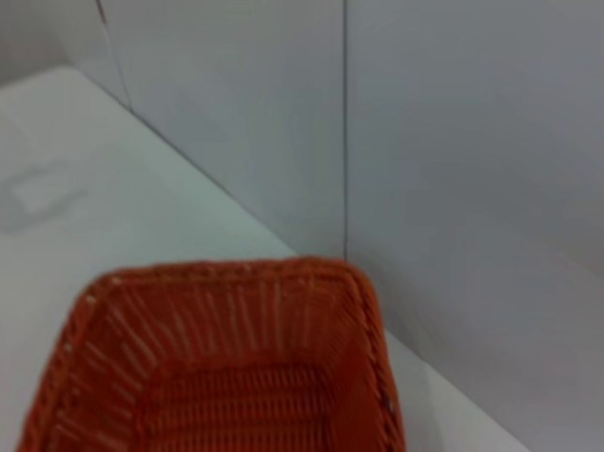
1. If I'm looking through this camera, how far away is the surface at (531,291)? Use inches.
13.0 in
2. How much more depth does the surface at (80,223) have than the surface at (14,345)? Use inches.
4.3 in
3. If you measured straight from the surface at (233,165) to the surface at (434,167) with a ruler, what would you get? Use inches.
11.1 in
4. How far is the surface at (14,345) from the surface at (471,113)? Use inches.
16.7 in
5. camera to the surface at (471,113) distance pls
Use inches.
11.7 in
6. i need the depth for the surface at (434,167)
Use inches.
13.4 in
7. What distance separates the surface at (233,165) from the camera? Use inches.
22.8 in
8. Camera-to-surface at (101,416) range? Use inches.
16.4 in
